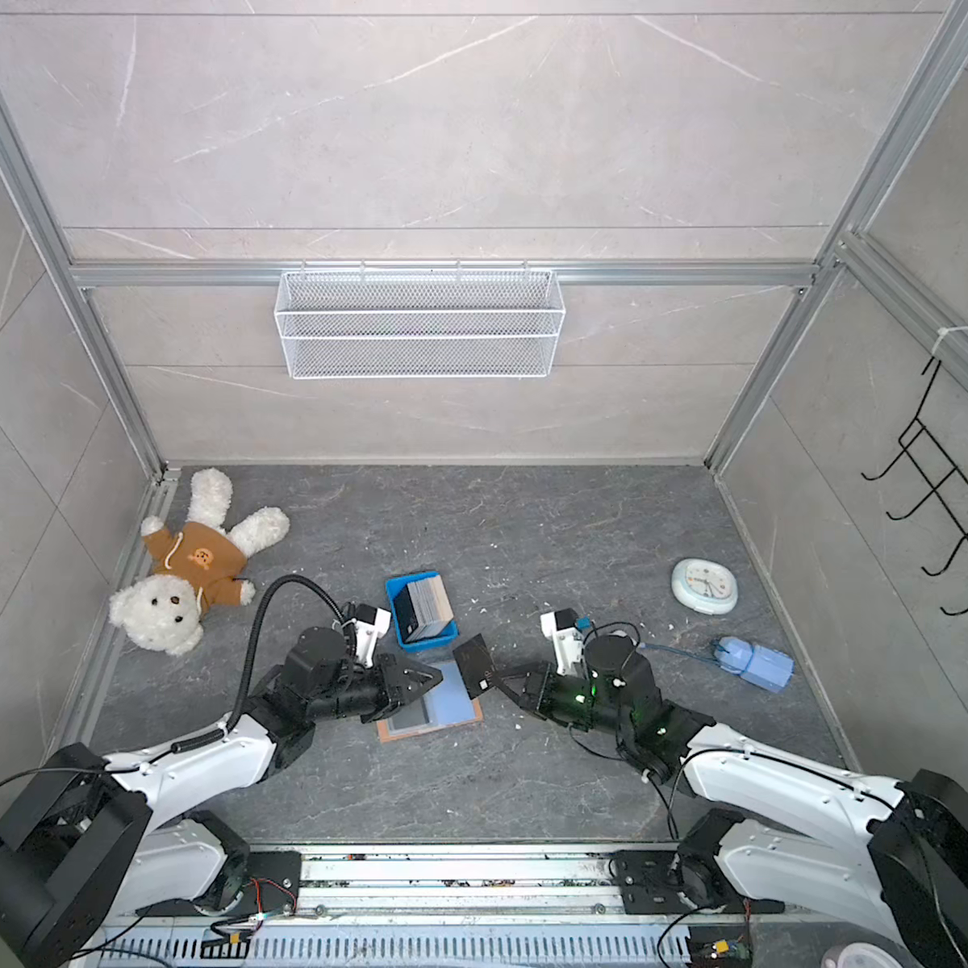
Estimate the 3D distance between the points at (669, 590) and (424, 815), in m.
0.565
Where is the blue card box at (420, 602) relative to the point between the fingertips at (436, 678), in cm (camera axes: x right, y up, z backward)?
-1.8, 8.1, -16.1
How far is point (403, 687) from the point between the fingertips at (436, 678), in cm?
7.4
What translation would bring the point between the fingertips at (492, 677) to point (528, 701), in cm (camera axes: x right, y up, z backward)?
3.1, -0.3, 9.6
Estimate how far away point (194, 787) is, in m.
0.520
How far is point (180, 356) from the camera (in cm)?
107.6
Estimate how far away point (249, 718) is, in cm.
62.5
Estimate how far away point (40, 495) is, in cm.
89.7
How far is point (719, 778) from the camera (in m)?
0.572
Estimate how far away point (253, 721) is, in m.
0.623
